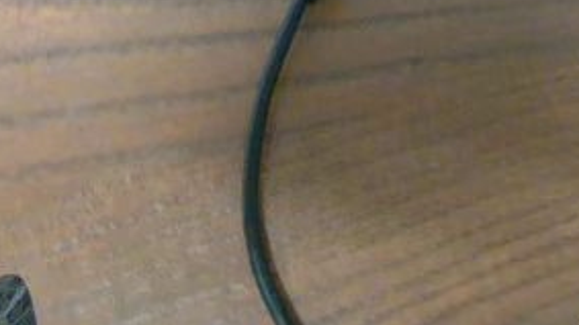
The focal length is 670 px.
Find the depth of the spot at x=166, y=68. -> 21.1 centimeters.
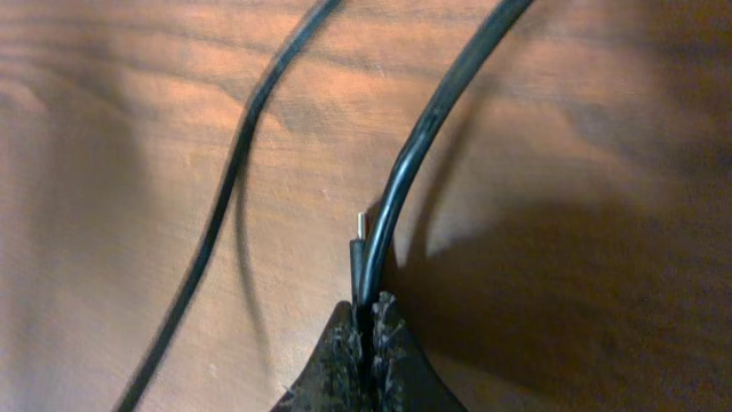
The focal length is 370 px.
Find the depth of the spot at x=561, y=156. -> 8.2 centimeters.
